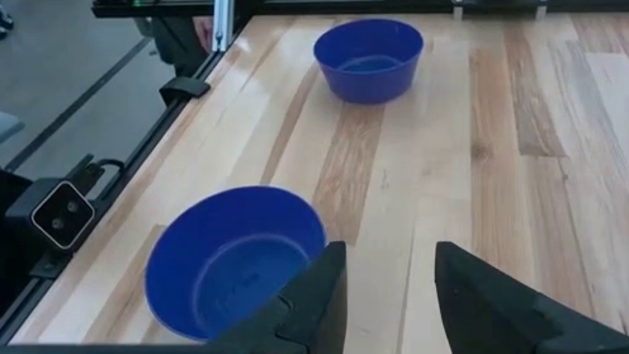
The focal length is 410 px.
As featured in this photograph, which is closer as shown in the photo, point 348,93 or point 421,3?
point 348,93

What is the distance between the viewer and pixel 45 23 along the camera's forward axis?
3.024 m

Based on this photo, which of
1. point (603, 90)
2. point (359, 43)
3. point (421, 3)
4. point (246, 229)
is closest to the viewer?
point (246, 229)

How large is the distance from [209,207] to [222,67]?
27.8 cm

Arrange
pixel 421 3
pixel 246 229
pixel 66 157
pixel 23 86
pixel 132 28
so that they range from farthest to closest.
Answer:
pixel 132 28 → pixel 23 86 → pixel 66 157 → pixel 421 3 → pixel 246 229

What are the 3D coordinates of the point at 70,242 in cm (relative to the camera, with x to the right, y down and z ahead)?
(-19.4, 5.3, 34.3)

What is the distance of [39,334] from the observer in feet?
0.995

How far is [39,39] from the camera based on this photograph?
284.3 centimetres

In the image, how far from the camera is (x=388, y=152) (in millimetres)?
379

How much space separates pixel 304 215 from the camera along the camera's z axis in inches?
11.67

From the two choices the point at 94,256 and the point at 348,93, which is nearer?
the point at 94,256

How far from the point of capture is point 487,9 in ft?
1.728

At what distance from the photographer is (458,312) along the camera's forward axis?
0.084 m

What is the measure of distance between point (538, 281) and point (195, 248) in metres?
0.244

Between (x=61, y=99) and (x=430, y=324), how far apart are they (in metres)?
2.488

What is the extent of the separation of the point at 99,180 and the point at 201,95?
0.156 meters

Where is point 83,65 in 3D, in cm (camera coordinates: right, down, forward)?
(-133.0, -64.4, 249.8)

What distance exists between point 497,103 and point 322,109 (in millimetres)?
181

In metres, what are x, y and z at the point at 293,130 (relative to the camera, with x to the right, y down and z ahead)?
(-0.020, -0.048, 0.423)

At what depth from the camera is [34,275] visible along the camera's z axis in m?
0.339

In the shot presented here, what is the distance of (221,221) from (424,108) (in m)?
0.232

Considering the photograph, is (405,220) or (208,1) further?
(208,1)

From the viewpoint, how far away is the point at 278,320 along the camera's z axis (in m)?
0.065
